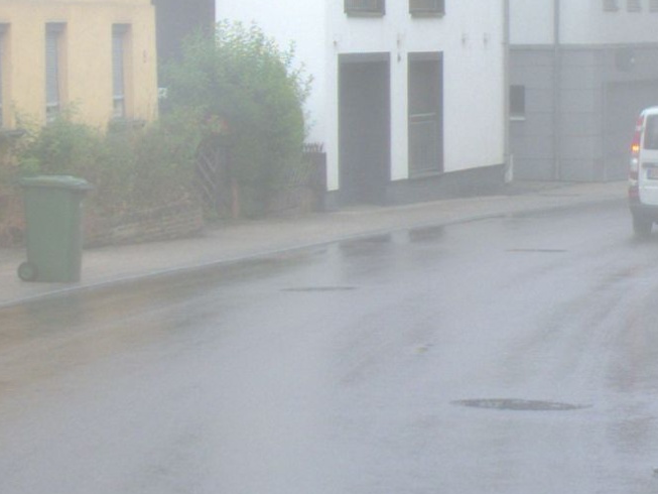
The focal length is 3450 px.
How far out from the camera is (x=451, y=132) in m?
62.1

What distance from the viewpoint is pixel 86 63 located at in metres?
44.7

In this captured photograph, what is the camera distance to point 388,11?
2275 inches

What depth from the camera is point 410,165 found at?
59.8 metres

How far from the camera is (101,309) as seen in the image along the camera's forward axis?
34.8 metres

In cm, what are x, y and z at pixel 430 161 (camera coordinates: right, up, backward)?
(179, 149, -6047)

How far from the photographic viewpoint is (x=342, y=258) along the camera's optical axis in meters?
56.5

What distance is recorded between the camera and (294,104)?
52.4 metres

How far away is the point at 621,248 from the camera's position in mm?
45855

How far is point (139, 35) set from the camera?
46.4 meters
